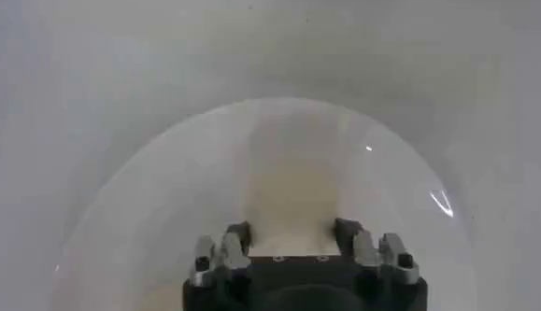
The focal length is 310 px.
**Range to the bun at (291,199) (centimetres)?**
That's 22.8 centimetres.

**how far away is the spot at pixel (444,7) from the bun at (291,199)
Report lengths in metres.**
My estimate is 0.225 metres.

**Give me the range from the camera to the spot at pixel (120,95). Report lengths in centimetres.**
I'd say 21.6 centimetres.

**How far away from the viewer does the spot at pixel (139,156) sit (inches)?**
The depth is 8.4 inches.

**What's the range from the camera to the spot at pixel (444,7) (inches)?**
Roughly 10.7 inches from the viewpoint.

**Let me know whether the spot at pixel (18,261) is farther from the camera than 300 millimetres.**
No.

